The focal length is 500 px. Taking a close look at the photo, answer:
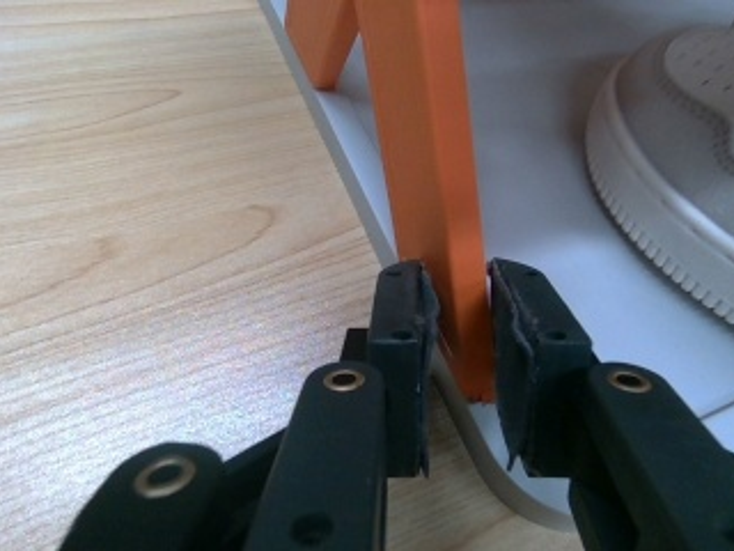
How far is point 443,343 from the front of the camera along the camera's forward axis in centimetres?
9.0

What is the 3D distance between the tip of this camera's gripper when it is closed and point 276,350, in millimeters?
43

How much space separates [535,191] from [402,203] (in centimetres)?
5.9

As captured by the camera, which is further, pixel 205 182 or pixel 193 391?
pixel 205 182

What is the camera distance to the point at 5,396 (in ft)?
0.372

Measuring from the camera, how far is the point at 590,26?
19.6cm

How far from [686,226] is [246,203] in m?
0.115

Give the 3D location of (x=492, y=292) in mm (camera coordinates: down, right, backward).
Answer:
(3, 22, -87)

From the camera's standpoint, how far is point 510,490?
8.9cm

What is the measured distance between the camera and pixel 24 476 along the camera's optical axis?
0.341 ft

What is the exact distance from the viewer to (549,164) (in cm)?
14.4

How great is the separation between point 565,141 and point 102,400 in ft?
0.476

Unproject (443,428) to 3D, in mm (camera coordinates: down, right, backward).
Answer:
(33, 17, -108)

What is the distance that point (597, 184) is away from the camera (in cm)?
13.4

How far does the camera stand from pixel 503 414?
0.262 ft

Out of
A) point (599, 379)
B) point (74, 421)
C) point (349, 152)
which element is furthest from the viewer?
point (349, 152)

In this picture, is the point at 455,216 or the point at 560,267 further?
the point at 560,267

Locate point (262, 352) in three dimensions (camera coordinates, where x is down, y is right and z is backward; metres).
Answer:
(0.018, -0.024, -0.120)

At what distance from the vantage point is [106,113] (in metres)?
0.168

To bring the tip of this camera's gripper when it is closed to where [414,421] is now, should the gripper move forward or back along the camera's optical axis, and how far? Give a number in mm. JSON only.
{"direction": "back", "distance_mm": 42}

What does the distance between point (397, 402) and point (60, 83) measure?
0.567ft

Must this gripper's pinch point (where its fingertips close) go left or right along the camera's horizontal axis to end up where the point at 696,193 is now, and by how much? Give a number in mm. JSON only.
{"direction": "right", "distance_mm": 53}

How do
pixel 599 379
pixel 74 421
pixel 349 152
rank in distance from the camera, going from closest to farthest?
pixel 599 379 → pixel 74 421 → pixel 349 152

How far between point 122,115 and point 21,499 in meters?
0.117

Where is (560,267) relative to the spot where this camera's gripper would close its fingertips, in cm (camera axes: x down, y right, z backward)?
(-0.9, 2.7, -0.4)

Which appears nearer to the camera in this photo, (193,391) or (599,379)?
(599,379)
